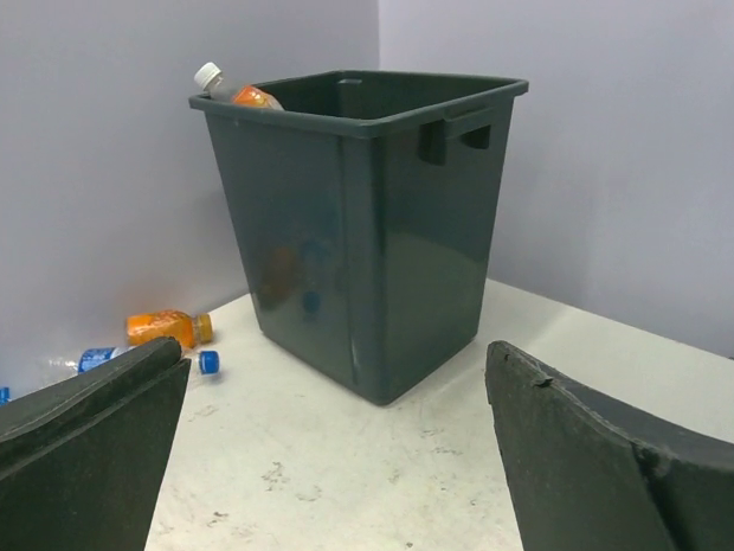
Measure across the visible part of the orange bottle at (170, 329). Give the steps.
Actual size ≈ 11.8 cm
Edge pixels: (126, 326), (213, 332)
Size in pixels = √((213 - 126)² + (332 - 326)²) = 87 px
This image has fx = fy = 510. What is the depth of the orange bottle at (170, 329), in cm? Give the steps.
Distance from the camera = focal length × actual size / size in pixels = 510 × 11.8 / 87 = 69.2 cm
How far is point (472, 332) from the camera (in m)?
0.713
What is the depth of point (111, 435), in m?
0.104
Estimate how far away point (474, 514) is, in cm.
48.6
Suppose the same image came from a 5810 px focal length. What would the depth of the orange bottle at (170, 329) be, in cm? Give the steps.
Distance from the camera = focal length × actual size / size in pixels = 5810 × 11.8 / 87 = 788.0 cm
